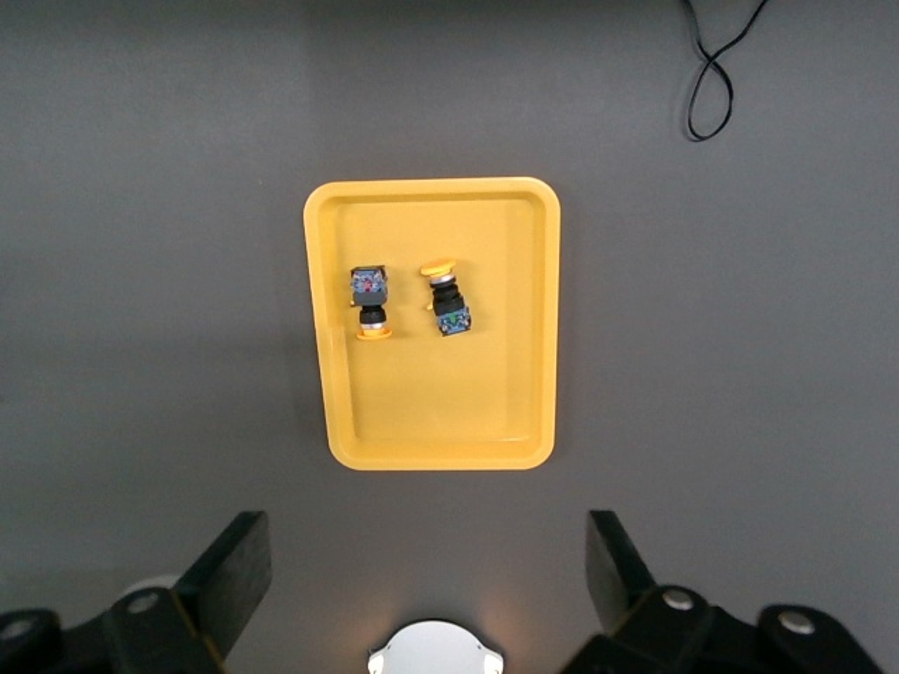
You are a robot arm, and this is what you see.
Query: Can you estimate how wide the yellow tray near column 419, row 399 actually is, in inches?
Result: ~10 inches
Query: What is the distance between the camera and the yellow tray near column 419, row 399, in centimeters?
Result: ~65 centimeters
